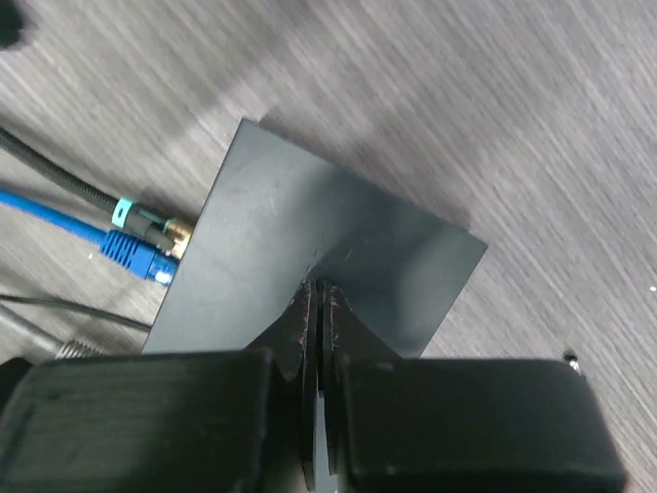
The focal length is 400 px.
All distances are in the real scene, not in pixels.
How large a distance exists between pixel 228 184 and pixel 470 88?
100 millimetres

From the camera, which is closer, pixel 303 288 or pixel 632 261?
pixel 303 288

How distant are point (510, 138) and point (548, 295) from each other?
2.78 inches

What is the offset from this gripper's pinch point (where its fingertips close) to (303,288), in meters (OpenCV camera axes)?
(-0.006, -0.004, -0.013)

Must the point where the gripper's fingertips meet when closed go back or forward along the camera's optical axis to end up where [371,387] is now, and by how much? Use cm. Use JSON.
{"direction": "back", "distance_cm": 11.6}

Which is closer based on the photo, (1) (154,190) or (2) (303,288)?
(2) (303,288)

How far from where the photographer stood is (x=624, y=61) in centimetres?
15.2

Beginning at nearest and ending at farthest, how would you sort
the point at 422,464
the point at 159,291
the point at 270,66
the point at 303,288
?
1. the point at 422,464
2. the point at 303,288
3. the point at 270,66
4. the point at 159,291

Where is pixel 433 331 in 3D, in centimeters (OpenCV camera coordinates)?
(3.9, 3.2, 15.1)

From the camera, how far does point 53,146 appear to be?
16.9 cm

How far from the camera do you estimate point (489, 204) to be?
0.167m

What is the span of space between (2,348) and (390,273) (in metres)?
0.191

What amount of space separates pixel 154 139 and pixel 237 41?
52 mm

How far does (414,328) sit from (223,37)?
0.441ft

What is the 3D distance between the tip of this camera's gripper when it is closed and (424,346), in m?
0.044

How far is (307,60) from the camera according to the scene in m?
0.157

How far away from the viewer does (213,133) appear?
0.165 metres

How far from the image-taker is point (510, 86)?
0.156 m

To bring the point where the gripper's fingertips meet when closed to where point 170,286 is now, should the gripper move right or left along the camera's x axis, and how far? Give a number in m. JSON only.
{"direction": "left", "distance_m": 0.058}

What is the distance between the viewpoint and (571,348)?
0.181 m

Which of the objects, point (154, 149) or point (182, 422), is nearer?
point (182, 422)

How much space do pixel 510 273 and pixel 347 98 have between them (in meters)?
0.102

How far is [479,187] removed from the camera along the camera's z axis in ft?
0.543

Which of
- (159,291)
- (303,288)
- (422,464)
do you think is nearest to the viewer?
(422,464)

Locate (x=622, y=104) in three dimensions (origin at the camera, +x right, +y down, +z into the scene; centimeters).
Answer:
(11.4, -5.5, 15.6)

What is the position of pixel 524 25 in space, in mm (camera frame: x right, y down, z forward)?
(73, -84, 151)

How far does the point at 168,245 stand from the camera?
0.518ft
